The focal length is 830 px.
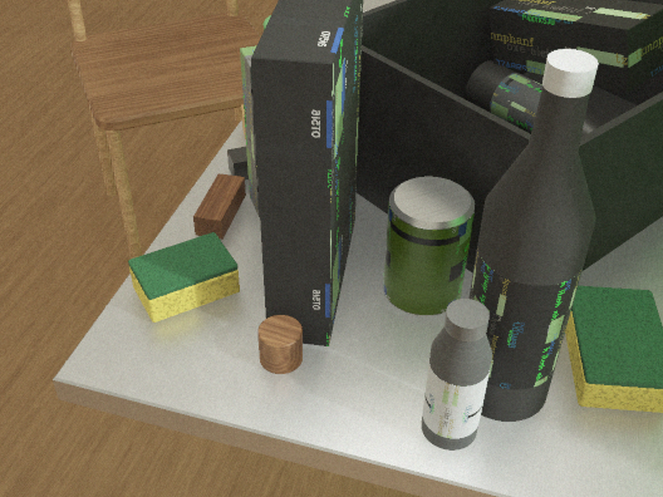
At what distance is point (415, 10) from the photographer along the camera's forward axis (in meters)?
0.902

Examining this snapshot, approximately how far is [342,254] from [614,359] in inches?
9.88

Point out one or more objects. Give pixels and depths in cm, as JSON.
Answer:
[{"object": "sponge", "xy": [183, 276], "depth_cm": 74.6}, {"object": "box", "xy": [309, 139], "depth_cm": 59.3}, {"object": "bottle", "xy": [536, 244], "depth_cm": 55.0}, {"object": "can", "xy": [427, 245], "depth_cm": 70.2}]

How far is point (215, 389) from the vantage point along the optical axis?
691 mm

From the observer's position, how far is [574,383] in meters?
0.699

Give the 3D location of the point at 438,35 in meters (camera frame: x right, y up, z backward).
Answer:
(0.123, 0.244, -0.951)

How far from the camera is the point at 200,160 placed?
2397 millimetres

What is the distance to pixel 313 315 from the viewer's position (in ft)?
2.321

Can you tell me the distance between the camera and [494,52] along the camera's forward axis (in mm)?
993

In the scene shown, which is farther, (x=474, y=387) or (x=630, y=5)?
(x=630, y=5)

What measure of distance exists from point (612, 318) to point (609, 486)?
15.1 centimetres

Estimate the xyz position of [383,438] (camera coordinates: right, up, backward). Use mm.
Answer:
(41, -151, -656)

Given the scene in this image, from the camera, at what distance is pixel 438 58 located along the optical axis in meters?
0.972

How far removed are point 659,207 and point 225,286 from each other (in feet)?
1.490

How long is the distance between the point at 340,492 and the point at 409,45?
93.4 centimetres

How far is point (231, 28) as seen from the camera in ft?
6.631
